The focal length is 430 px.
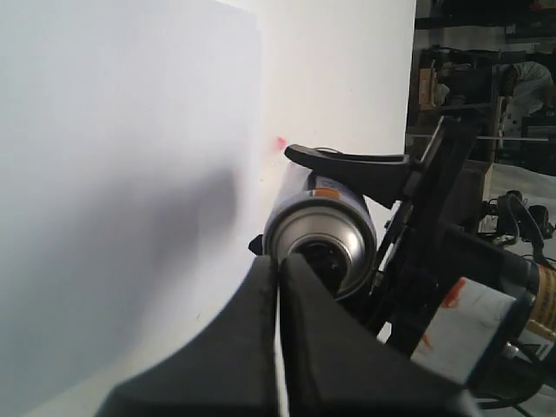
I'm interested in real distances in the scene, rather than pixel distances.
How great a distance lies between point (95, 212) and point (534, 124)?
3534mm

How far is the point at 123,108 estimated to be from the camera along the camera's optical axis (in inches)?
9.07

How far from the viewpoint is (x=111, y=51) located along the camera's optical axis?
21.9 cm

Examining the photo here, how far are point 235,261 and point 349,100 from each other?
0.26 metres

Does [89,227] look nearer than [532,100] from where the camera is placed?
Yes

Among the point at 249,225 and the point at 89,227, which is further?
the point at 249,225

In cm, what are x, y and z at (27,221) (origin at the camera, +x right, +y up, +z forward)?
(-11.2, -1.5, 19.4)

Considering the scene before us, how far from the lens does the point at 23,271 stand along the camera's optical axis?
0.640ft

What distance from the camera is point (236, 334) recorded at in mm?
75

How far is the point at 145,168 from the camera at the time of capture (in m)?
0.25

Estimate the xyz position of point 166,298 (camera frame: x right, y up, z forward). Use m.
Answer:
(-0.072, -0.071, 0.280)

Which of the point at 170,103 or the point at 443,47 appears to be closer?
the point at 170,103

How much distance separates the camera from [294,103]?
15.45 inches

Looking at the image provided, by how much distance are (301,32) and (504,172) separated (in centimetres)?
325.6

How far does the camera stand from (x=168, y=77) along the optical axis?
10.04 inches

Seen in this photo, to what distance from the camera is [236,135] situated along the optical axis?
0.32 m

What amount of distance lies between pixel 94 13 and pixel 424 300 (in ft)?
0.73
